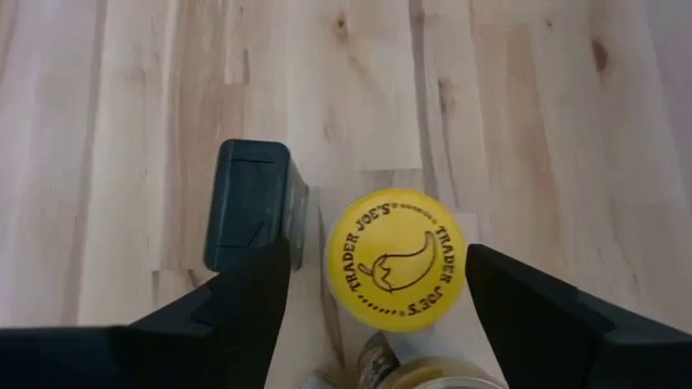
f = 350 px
1. Estimate depth: the black square tin located at 251,200. Reply in plain English.
I'd say 14.8 cm.
2. Give an estimate of the distance between the yellow-lidded jar located at 397,257 and the black square tin located at 251,200. Reply in plain English.
About 6.8 cm.
3. how far away is the yellow-lidded jar located at 397,257 from the camera in this shot
Reply in plain English.
11.7 cm.
4. Find the distance between the point at 650,39 and the camera. Reply in plain English.
Roughly 25.4 cm.
5. what depth is the point at 290,317 at
Reply in plain English.
It's 21.7 cm away.
